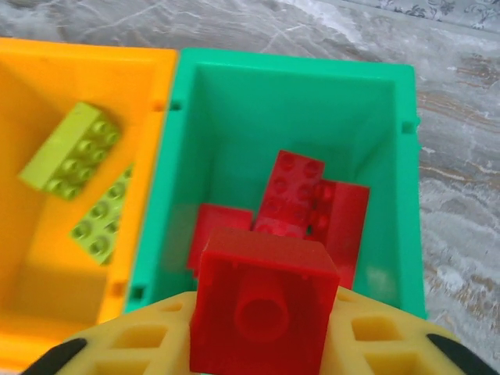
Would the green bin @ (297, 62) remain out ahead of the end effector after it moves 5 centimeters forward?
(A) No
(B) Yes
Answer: B
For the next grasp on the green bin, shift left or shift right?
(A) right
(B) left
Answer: A
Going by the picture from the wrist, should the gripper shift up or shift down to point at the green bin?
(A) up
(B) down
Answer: A
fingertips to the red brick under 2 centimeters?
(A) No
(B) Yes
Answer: A
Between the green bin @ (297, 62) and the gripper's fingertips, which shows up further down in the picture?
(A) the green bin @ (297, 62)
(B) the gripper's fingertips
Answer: B
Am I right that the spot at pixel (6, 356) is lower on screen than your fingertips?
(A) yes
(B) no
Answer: A
